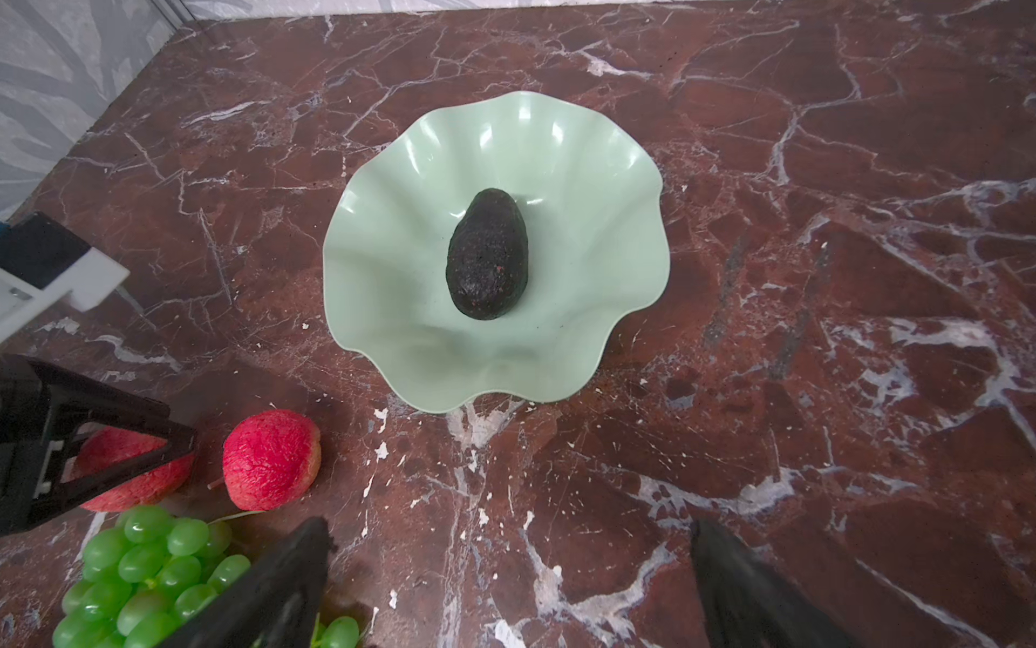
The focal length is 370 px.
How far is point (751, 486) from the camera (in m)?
0.21
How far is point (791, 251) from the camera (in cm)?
26.0
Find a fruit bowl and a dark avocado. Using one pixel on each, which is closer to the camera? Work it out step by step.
Fruit bowl: at (530, 144), depth ≈ 28.4 cm
Dark avocado: at (487, 257), depth ≈ 23.3 cm
Comparison: 23.3 < 28.4
Closer: dark avocado
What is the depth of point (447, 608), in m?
0.21
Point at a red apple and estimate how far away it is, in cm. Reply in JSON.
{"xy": [271, 449], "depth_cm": 21.5}
